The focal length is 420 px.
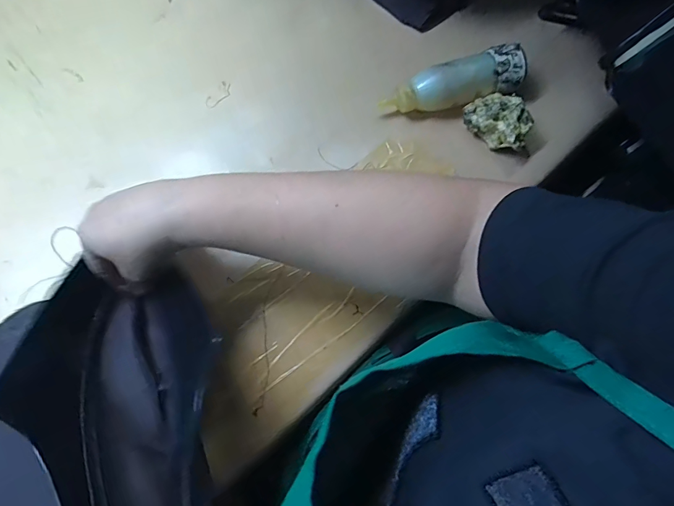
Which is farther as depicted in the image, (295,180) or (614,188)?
(614,188)

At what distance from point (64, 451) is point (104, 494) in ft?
0.109

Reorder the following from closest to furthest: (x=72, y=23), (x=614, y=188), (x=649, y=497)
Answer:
(x=649, y=497)
(x=72, y=23)
(x=614, y=188)

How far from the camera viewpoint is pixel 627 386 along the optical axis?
13.8 centimetres

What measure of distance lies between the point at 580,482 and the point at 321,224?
0.563 feet

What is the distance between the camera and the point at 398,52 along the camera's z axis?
1.429ft

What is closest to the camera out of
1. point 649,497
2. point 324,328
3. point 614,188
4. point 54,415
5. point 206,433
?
point 649,497

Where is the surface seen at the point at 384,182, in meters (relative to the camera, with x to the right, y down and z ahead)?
(0.029, -0.042, 0.252)

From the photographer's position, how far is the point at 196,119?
396 millimetres

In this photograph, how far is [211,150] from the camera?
39.1cm

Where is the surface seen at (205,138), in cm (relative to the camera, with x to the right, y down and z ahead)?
(-12.4, -10.8, 39.3)

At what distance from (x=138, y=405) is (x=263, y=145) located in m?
0.244

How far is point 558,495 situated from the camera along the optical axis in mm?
130

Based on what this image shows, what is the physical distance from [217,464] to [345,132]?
12.09 inches

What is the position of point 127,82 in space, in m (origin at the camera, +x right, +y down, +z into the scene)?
(-0.200, -0.162, 0.397)

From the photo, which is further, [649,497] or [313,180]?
[313,180]

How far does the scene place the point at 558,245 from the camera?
0.644ft

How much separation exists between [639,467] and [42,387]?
11.67 inches

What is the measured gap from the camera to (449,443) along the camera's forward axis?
0.533ft

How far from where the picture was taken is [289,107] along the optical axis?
1.333ft

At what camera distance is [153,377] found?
1.030 ft

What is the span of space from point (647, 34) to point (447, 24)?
0.192 m

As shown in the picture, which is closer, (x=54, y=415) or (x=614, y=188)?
(x=54, y=415)
